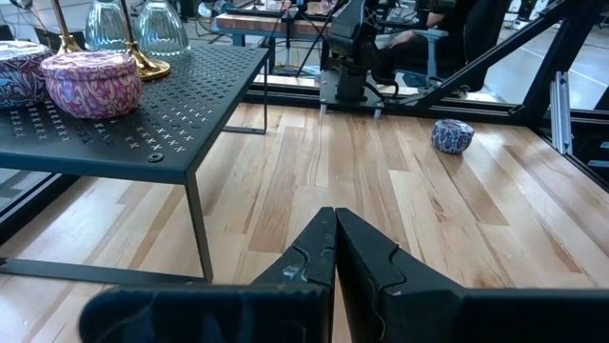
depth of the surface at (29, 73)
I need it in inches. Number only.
9.0
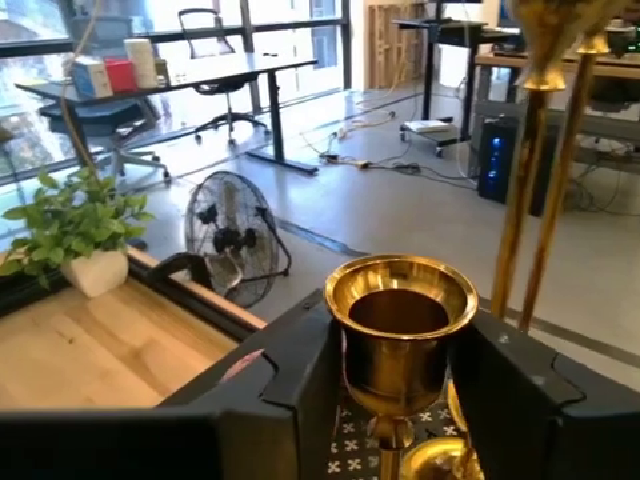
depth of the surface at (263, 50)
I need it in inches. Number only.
180.5
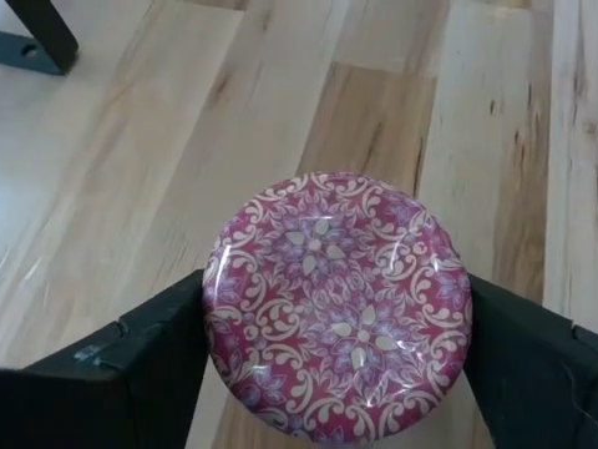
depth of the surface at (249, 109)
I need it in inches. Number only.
6.2
